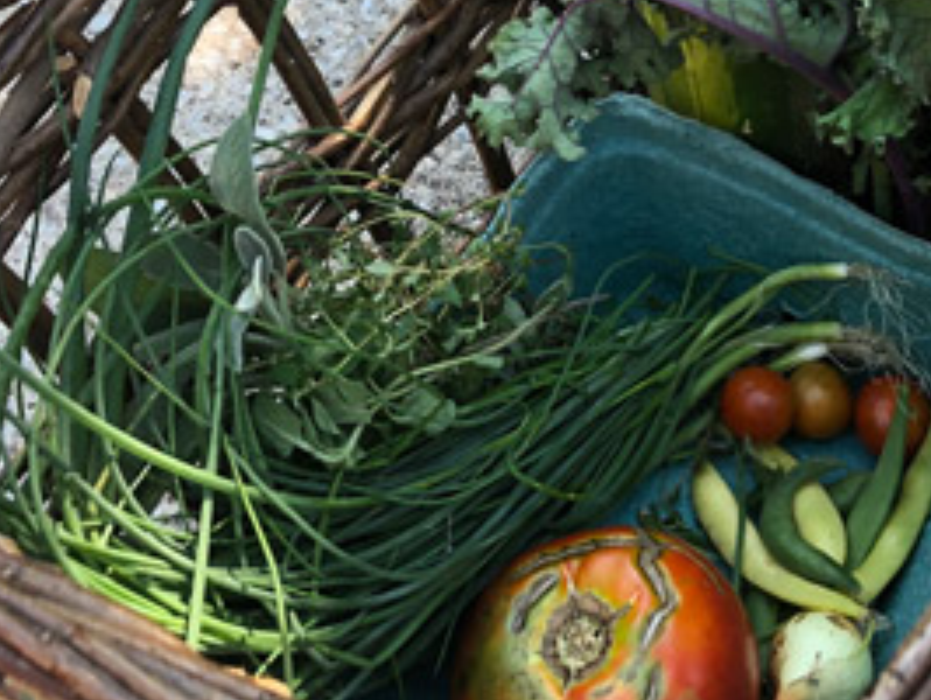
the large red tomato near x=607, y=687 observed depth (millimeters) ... 731
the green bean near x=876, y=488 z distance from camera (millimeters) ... 818
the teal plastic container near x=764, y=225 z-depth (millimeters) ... 854
